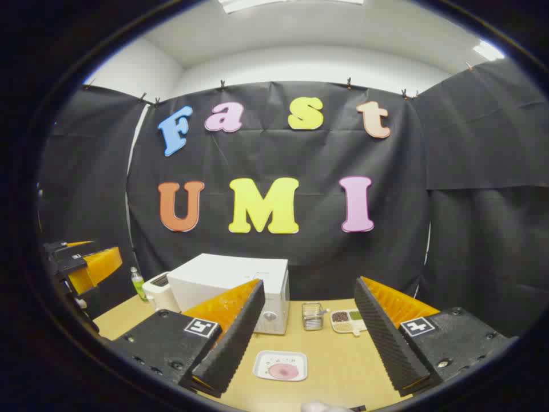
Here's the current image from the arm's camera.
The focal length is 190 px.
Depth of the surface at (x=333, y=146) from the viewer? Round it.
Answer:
34 in
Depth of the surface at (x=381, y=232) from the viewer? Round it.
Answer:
32 in
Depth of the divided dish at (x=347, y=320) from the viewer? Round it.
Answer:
21 in
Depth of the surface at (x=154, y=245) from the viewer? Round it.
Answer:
37 in
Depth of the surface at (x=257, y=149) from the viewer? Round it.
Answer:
36 in
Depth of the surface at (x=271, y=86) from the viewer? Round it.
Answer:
35 in
